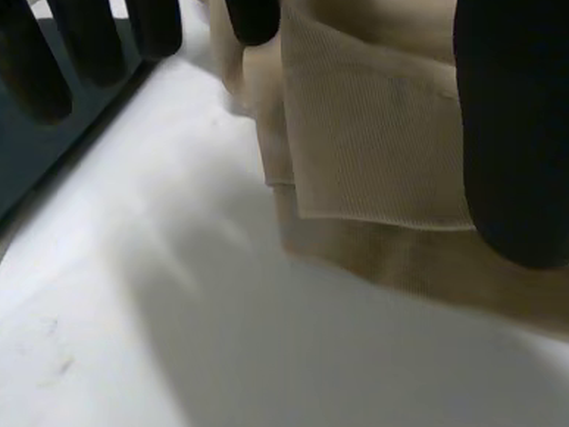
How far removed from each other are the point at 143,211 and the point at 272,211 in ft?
0.202

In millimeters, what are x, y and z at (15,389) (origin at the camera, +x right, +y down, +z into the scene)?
(-96, 63, 201)

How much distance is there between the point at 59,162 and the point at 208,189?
10.9 centimetres

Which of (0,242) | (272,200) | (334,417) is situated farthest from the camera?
(0,242)

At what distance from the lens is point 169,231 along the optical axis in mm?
228

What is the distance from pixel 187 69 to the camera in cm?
31.2

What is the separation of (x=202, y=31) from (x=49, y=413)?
9.10 inches

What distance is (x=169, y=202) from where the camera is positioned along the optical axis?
0.789ft

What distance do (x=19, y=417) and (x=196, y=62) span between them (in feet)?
0.654

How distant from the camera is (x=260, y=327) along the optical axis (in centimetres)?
18.6

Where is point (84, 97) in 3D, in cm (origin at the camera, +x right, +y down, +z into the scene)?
(-10.9, -6.3, 30.6)

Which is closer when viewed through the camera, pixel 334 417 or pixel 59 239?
pixel 334 417

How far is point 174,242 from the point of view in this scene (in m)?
0.222

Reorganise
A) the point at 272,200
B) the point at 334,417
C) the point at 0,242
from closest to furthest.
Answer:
the point at 334,417 < the point at 272,200 < the point at 0,242

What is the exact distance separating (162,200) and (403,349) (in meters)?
0.120

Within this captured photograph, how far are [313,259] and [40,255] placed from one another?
0.425 feet

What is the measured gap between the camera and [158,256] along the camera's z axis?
22.1 cm

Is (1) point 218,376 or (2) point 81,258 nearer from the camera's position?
(1) point 218,376

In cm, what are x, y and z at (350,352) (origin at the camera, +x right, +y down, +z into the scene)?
(2.0, 4.2, 17.5)

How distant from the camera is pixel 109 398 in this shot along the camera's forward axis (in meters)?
0.187

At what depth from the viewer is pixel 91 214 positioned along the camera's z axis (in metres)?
0.257

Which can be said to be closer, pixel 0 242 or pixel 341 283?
pixel 341 283

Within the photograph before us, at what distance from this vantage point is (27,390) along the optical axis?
19.9 cm
